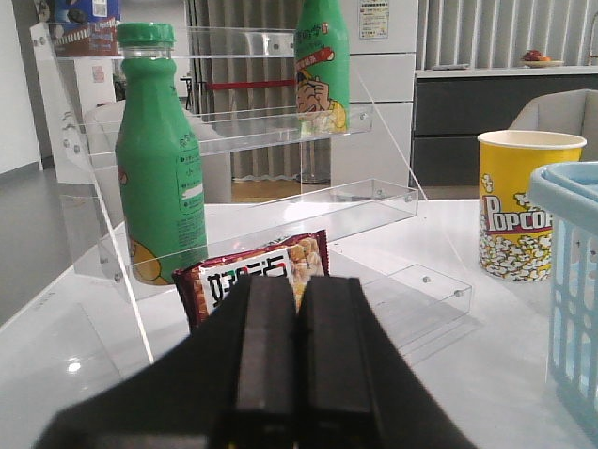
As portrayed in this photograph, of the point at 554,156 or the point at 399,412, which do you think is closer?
the point at 399,412

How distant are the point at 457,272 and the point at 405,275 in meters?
0.072

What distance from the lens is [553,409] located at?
38.3cm

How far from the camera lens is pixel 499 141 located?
23.61 inches

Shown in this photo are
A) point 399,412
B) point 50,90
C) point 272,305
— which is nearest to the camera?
point 399,412

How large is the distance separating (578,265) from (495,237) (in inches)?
10.12

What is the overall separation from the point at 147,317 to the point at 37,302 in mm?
151

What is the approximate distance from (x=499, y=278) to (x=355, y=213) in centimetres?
23.8

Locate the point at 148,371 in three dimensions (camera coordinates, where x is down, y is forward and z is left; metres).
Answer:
(0.023, 0.074, 0.024)

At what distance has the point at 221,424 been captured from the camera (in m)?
0.066

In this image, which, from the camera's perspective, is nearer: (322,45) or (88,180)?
(88,180)

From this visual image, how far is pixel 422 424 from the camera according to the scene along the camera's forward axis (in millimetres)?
68

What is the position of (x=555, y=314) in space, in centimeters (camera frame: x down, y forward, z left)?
(7.3, 38.2, -20.9)

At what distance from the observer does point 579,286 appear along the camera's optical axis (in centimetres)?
33.9

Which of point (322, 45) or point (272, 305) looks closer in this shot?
point (272, 305)

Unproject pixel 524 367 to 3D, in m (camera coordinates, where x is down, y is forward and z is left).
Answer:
(0.132, 0.436, -0.208)

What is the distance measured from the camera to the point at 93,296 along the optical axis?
0.588m

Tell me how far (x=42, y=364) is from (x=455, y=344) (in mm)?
406

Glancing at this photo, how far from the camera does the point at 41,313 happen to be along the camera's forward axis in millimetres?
552

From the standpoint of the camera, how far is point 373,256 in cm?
68.2

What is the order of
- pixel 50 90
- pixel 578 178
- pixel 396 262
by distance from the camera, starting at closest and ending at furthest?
pixel 578 178, pixel 50 90, pixel 396 262

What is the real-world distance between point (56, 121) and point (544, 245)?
1.849 ft

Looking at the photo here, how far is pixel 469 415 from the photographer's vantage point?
38.2cm
